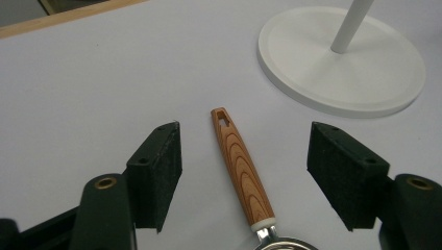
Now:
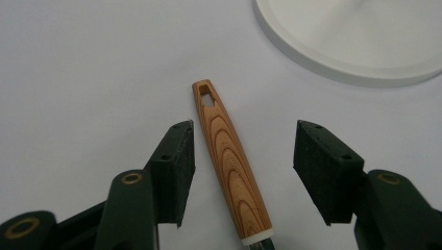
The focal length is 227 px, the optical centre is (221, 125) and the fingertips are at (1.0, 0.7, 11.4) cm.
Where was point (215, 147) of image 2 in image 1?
[230, 156]
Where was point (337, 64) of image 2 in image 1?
[324, 99]
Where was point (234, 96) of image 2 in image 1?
[243, 121]
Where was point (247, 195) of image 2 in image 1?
[255, 191]
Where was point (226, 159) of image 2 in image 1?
[239, 165]
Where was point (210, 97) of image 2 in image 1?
[224, 121]
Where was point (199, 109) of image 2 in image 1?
[217, 129]
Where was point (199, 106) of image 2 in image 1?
[217, 127]
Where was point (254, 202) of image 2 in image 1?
[261, 196]
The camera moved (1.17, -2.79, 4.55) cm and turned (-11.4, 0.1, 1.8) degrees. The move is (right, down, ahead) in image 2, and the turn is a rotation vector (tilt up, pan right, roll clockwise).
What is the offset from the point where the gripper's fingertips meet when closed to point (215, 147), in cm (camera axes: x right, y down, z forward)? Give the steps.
In image 1: (230, 156)
Lens distortion: small
Without the rotation = (230, 156) rotated by (11.4, -0.1, -1.8) degrees = (230, 110)
Parallax in y = 110 - 147 = -37 px
Pixels from centre = 110 - 125 = -15 px
Depth = (focal length · move down - pixels from centre · move ahead) / parallax = (227 · (-2.79) - (-15) · 4.55) / (-37) = (-633.33 - (-68.25)) / (-37) = -565.08 / (-37) = 15.3 cm
Right of the camera = (x - centre x) · depth / focal length = (215 - 221) · 15.3 / 227 = -0.4 cm
Down from the camera = (y - centre y) · depth / focal length = (147 - 125) · 15.3 / 227 = 1.5 cm
Offset = (right, down, depth) - fingertips = (-0.4, 1.5, 15.3) - (1.0, 0.7, 11.4) = (-1.4, 0.8, 3.9) cm
Would the fingertips close on that exact spot? no
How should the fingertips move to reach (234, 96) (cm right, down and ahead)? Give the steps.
In image 1: (243, 121)
Lens distortion: small
Without the rotation = (243, 121) rotated by (11.4, -0.1, -1.8) degrees = (242, 74)
Parallax in y = 74 - 96 = -22 px
Pixels from centre = 74 - 125 = -51 px
Depth = (focal length · move down - pixels from centre · move ahead) / parallax = (227 · (-2.79) - (-51) · 4.55) / (-22) = (-633.33 - (-232.05)) / (-22) = -401.28 / (-22) = 18.2 cm
Right of the camera = (x - centre x) · depth / focal length = (234 - 221) · 18.2 / 227 = 1.0 cm
Down from the camera = (y - centre y) · depth / focal length = (96 - 125) · 18.2 / 227 = -2.3 cm
Offset = (right, down, depth) - fingertips = (1.0, -2.3, 18.2) - (1.0, 0.7, 11.4) = (0.0, -3.0, 6.8) cm
Would the fingertips close on that exact spot? no
